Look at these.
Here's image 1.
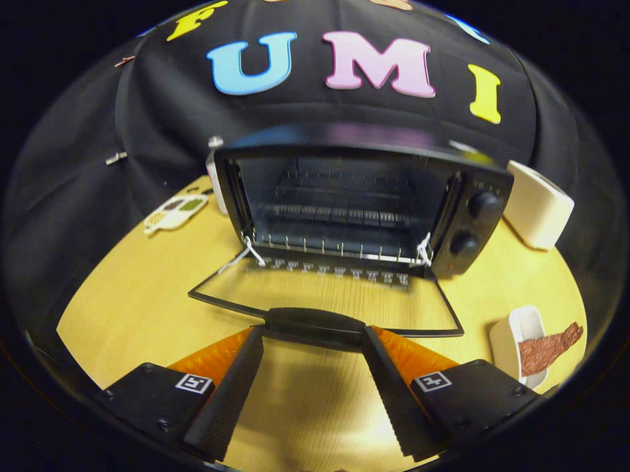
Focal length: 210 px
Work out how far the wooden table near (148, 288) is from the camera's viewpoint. about 27.0 cm
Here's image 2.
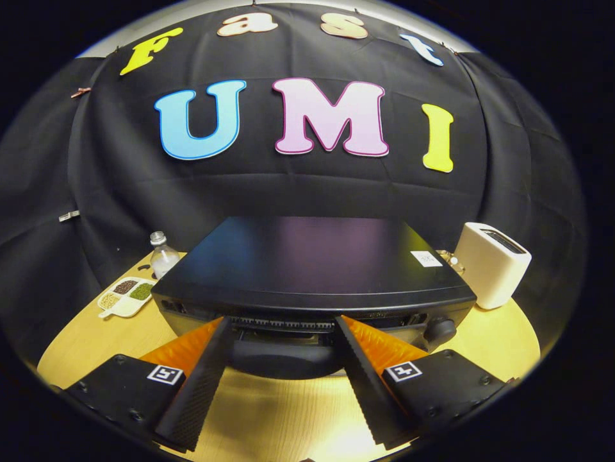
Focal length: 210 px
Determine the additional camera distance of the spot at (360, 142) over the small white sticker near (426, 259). about 38.0 cm
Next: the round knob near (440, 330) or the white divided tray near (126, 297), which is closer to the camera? the round knob
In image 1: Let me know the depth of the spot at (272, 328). about 15.7 cm
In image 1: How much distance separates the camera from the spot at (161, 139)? about 58.3 cm
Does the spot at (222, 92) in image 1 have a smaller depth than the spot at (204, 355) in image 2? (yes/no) no
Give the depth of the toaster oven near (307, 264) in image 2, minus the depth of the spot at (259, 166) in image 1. -6.4 cm
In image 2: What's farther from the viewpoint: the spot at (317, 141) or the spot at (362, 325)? the spot at (317, 141)
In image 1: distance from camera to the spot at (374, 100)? about 53.2 cm
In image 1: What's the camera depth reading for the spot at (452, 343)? about 18.4 cm
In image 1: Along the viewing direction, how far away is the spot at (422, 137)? about 23.9 cm
